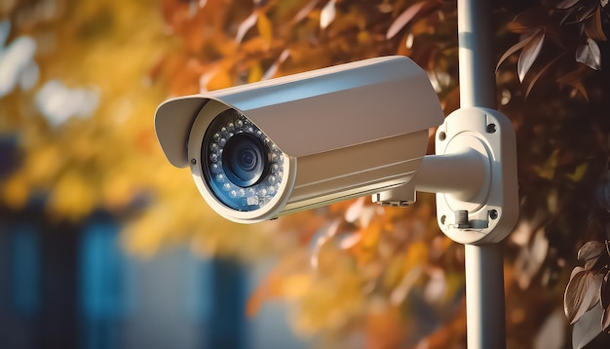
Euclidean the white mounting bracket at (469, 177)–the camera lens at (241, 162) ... 7.7 inches
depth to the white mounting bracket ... 35.6 inches
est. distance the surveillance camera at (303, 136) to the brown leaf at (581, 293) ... 13.8 inches
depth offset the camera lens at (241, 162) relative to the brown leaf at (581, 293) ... -7.7 inches
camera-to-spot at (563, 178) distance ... 47.1 inches
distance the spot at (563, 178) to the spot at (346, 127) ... 19.4 inches
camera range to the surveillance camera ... 28.9 inches
